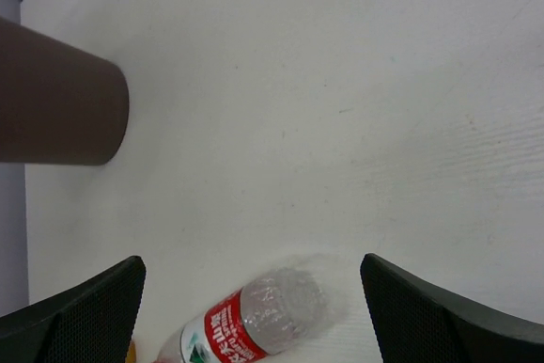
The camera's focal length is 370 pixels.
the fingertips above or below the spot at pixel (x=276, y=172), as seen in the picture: below
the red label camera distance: 302 mm
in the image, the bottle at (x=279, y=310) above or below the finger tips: below
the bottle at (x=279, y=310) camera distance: 283 mm
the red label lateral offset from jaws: 19 mm to the left
